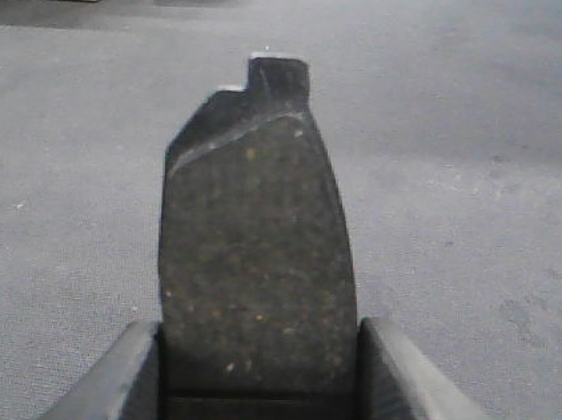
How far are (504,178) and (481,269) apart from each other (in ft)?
0.46

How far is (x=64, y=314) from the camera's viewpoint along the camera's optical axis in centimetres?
45.7

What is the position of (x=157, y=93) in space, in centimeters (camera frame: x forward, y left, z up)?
(75.7, 14.3, 13.5)

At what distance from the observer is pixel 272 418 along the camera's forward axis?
0.10 meters

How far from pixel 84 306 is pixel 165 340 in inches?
14.65

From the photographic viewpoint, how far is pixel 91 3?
100.4cm

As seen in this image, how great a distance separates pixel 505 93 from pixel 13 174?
0.53 metres

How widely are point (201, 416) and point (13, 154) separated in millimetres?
586

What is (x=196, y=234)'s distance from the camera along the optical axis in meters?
0.11

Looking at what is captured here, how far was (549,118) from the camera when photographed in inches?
27.81

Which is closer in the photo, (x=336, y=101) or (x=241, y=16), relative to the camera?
(x=336, y=101)

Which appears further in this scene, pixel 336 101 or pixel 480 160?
pixel 336 101

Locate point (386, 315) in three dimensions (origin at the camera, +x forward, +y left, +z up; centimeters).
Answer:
(46.1, -7.3, -7.4)

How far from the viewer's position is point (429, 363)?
10.8 cm

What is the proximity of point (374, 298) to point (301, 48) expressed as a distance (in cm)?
48.4

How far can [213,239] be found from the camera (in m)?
0.11

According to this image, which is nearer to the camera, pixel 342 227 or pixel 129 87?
pixel 342 227

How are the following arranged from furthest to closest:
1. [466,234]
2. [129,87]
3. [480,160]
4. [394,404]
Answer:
[129,87] > [480,160] > [466,234] > [394,404]

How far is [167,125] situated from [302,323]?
0.60 metres

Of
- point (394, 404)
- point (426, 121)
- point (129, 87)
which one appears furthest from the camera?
point (129, 87)

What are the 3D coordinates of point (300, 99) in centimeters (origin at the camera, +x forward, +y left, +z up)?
(11.9, -0.4, 2.0)

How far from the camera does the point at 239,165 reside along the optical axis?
113 millimetres

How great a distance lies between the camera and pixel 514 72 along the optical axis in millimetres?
800
